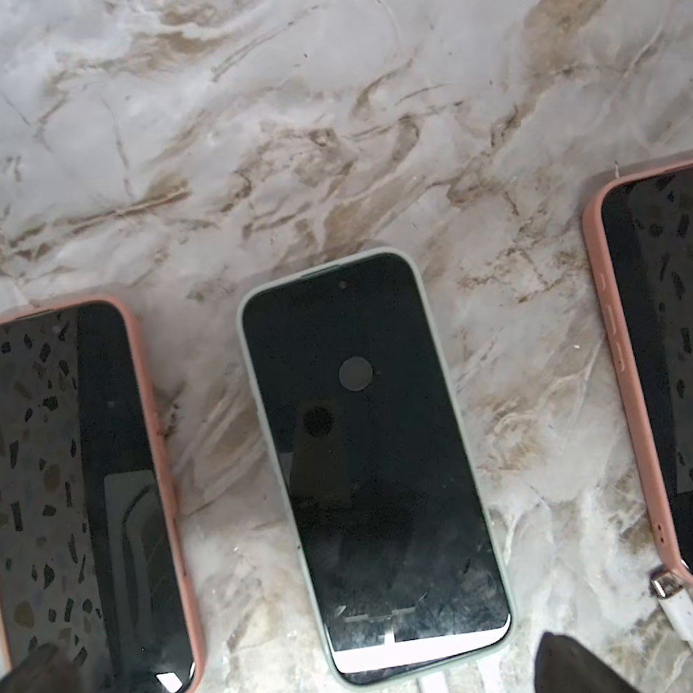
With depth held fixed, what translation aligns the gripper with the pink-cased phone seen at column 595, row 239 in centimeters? right by 11.3; up by 5.4
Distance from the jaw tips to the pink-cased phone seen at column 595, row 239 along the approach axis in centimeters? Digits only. 12.9
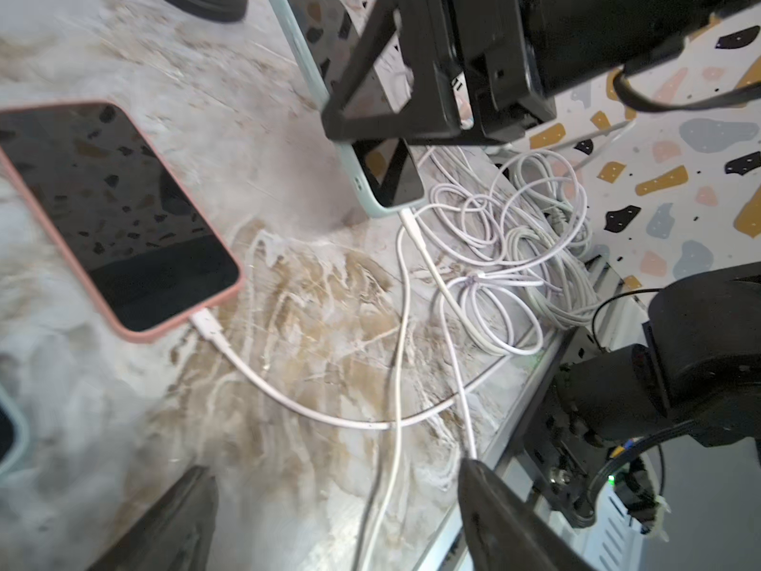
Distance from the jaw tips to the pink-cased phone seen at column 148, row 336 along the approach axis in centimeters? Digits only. 7.2
